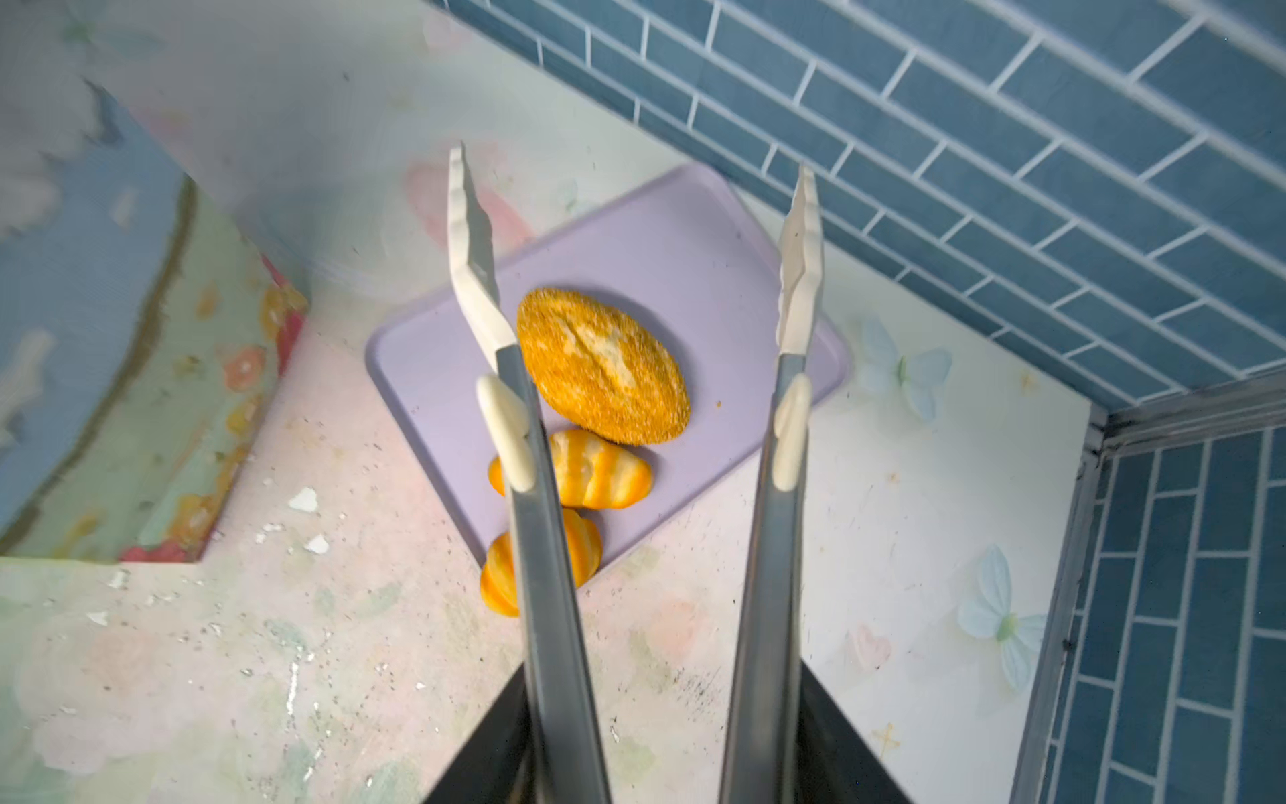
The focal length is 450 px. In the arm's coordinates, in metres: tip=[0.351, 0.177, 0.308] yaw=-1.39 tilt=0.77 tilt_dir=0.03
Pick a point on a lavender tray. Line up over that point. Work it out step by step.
Lavender tray: pixel (672, 255)
Going straight down, the gripper lands at: (597, 595)
Offset right in the image ≈ 0.065 m
Offset up in the image ≈ 0.299 m
Image right, in the arm's axes = (cos(yaw), sin(yaw)) = (cos(-1.39), sin(-1.39)) = (0.180, -0.984)
Image up, in the arm's axes = (-sin(yaw), cos(yaw)) = (0.984, 0.180)
Move = offset right × image right + offset up × image up = 0.065 × (0.180, -0.984) + 0.299 × (0.984, 0.180) = (0.306, -0.010) m
Goal = tip + move = (0.351, 0.177) + (0.306, -0.010) = (0.657, 0.167) m
Length of the move = √(0.306² + (-0.010)²) = 0.306 m
Lined up before moving (within 0.02 m)? 0.306 ≥ 0.02, so no
